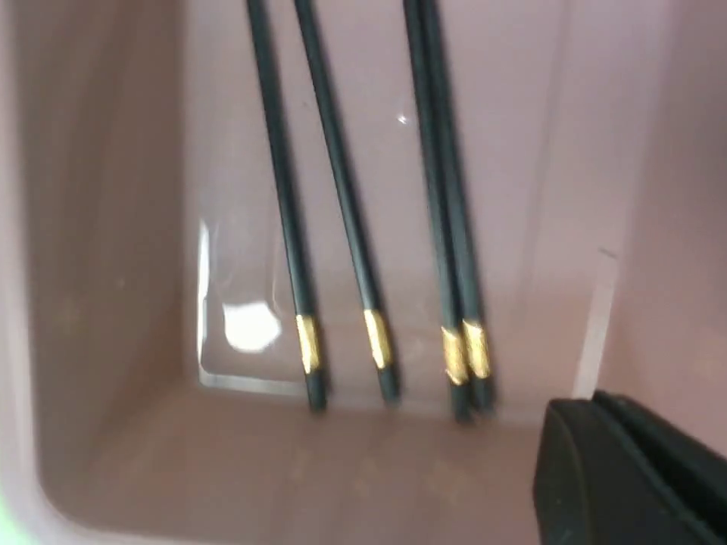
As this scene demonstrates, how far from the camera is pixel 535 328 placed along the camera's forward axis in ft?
0.90

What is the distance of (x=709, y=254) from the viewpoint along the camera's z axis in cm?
22.0

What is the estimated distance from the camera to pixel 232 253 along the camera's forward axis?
0.895 feet

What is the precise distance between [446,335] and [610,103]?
10.5cm

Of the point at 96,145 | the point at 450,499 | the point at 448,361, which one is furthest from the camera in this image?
the point at 448,361

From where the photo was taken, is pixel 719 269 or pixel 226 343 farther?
pixel 226 343

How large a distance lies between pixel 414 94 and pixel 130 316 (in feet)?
0.43

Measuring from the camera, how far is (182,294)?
27.6 centimetres

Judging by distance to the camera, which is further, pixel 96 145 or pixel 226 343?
pixel 226 343

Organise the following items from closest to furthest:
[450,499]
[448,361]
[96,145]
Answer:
[96,145] < [450,499] < [448,361]

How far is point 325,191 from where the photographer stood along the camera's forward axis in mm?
266

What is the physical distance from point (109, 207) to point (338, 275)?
3.65 inches

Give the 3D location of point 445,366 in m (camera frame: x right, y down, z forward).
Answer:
(0.033, 0.038, 0.277)

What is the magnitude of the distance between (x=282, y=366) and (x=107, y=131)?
118 millimetres

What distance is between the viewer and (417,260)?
270mm

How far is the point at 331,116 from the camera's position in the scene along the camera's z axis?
257 millimetres

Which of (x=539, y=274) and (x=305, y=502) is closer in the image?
(x=305, y=502)

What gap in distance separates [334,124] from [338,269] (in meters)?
0.06

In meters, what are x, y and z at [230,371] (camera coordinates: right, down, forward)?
(-0.055, 0.041, 0.282)

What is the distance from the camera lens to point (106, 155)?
0.695 feet

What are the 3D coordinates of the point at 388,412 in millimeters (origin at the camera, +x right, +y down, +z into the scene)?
(10, 58, 281)

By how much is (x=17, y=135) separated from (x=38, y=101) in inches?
0.44

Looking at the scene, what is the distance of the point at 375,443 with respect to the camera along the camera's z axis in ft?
0.86
